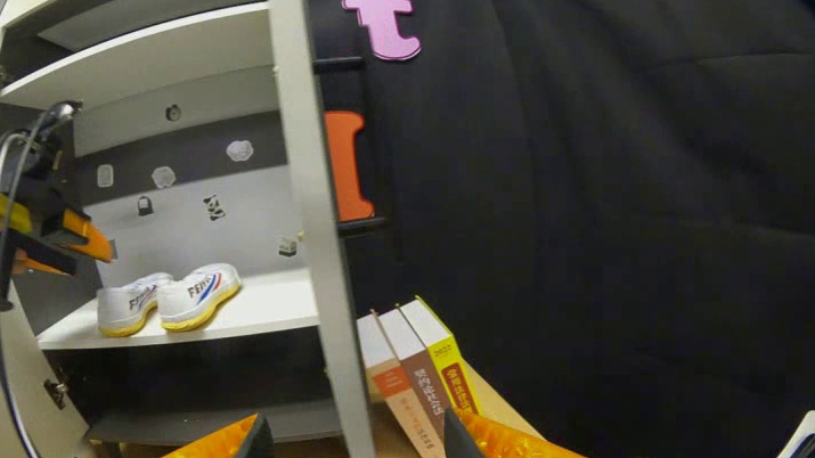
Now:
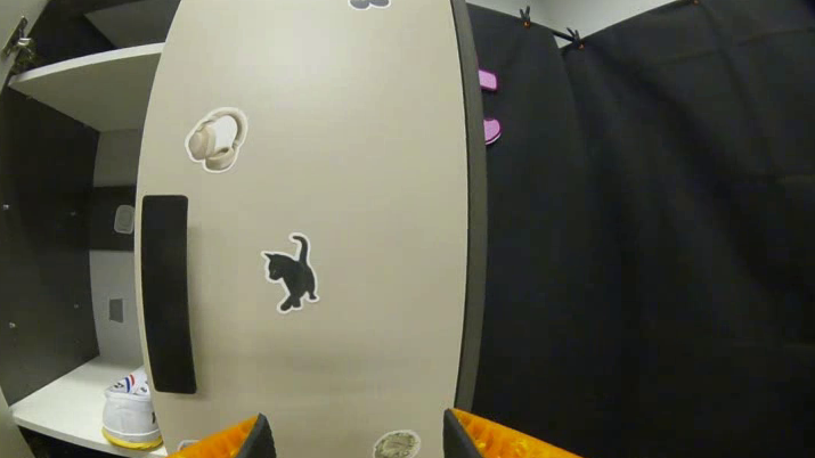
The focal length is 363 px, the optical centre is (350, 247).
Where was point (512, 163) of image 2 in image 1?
[432, 73]
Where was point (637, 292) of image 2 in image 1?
[583, 181]
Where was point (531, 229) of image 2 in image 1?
[461, 130]
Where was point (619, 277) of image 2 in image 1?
[563, 169]
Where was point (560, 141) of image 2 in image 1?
[482, 49]
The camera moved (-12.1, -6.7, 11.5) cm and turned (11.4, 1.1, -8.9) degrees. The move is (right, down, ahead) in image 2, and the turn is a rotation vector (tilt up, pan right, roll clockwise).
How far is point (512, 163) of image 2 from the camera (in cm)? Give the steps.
Match in image 1: (432, 73)
Lens distortion: too large to triangulate
Depth ≈ 73.7 cm
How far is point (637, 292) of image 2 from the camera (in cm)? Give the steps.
Match in image 1: (583, 181)
Lens distortion: too large to triangulate
Depth ≈ 68.0 cm
